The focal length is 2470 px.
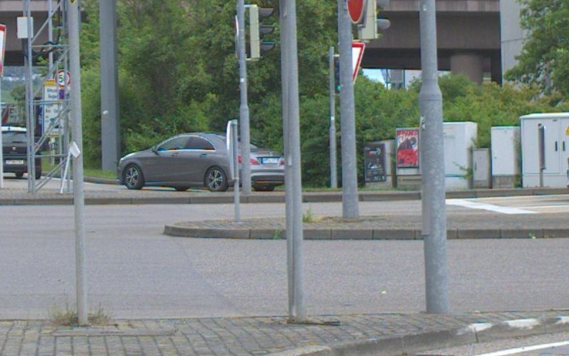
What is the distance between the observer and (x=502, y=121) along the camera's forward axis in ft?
191

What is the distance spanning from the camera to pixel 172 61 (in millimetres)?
71371

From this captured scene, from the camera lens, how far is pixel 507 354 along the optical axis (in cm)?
1542

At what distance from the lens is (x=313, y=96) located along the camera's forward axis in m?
63.3

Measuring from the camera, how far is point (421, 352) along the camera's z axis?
48.8 ft

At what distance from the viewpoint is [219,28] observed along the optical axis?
217 feet

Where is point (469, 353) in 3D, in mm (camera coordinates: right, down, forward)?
(1147, 1082, 15427)

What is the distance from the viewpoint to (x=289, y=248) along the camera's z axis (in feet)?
90.7

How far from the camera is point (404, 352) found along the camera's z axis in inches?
583

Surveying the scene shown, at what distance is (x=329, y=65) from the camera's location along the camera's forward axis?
6346 centimetres
